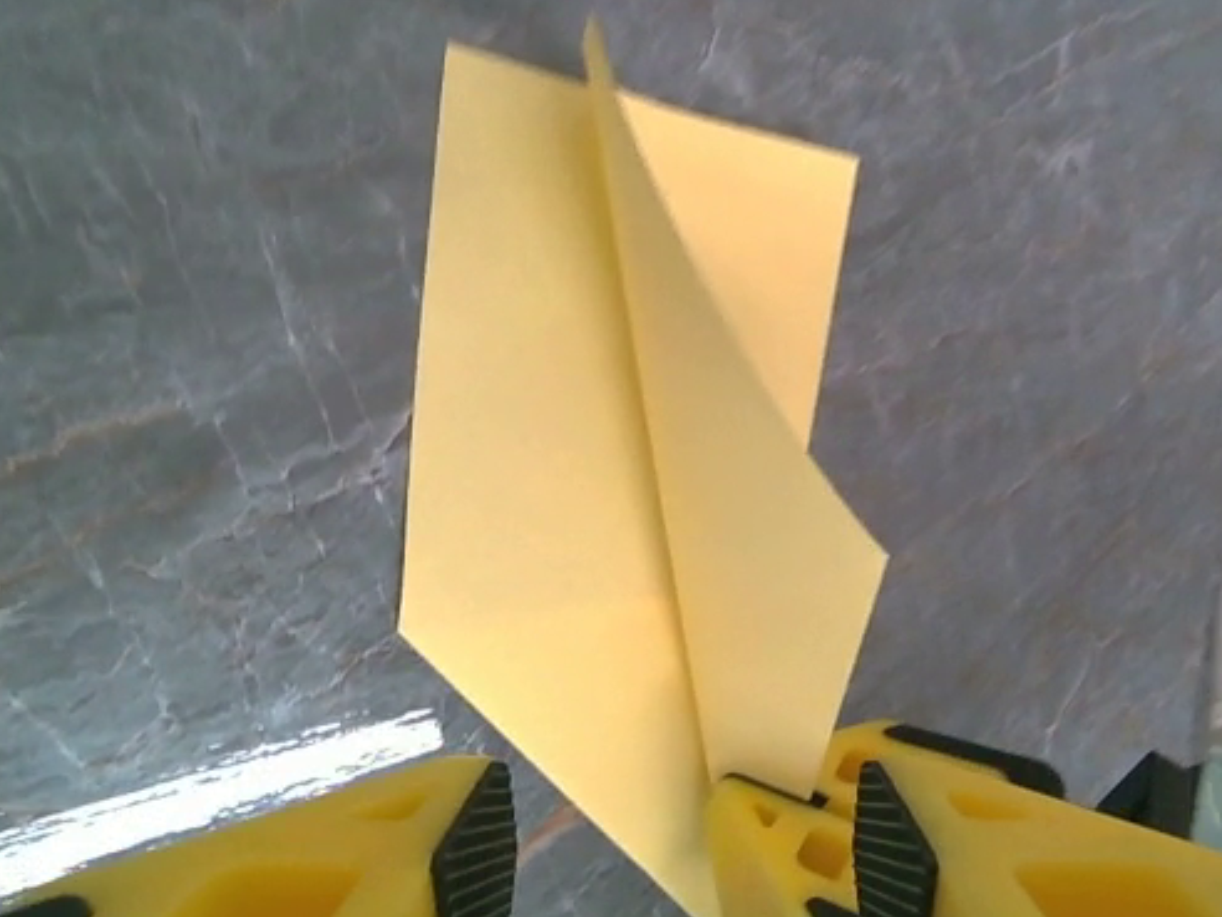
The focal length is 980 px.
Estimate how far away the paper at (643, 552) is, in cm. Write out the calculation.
Real size ≈ 15.3 cm
Edge pixels: (623, 851), (674, 110)
Size in pixels = √((674 − 623)² + (851 − 110)²) = 743 px
Distance = focal length × real size ÷ size in pixels = 980 × 15.3 ÷ 743 = 20.2 cm
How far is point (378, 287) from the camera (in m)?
0.157
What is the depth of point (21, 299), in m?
0.125
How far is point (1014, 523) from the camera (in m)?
0.298
